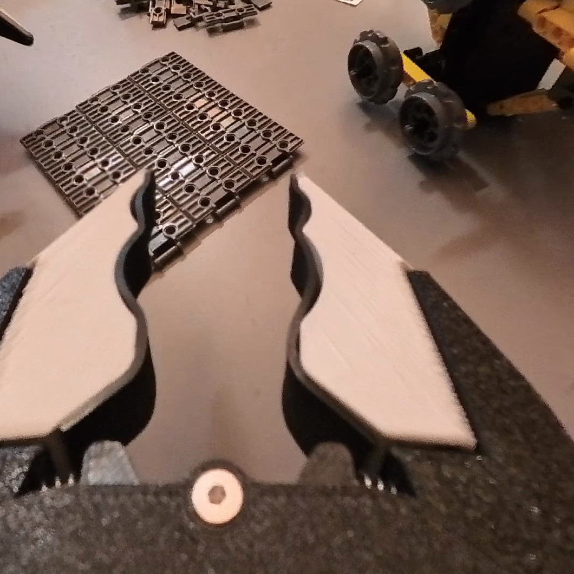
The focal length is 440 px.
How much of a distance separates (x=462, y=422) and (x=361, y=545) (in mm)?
27

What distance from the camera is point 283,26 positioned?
0.935ft

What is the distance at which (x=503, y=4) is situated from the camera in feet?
0.60

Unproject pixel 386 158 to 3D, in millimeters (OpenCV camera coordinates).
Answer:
(51, -70, 232)

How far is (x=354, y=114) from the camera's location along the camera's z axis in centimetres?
24.7

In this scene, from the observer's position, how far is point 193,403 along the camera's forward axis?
0.17m

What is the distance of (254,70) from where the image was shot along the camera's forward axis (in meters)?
0.26

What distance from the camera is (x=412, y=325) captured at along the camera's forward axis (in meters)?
0.09

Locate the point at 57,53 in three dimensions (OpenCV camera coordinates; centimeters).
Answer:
(-16.4, -16.7, 26.9)

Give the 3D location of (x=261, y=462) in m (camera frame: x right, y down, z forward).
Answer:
(-0.011, 0.060, 0.167)

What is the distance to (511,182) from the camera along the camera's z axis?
0.23 metres

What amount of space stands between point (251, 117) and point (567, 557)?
0.22 metres

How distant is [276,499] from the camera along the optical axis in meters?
0.06

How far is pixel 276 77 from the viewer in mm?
260
